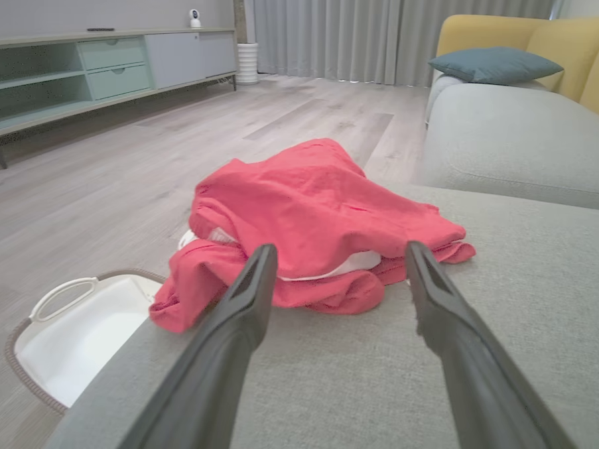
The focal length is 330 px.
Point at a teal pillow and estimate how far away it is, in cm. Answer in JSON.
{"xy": [499, 65], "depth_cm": 151.4}
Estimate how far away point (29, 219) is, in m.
1.03
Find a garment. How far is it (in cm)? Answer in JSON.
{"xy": [296, 201], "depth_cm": 24.7}
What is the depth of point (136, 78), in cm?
192.2
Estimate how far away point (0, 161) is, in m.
1.34
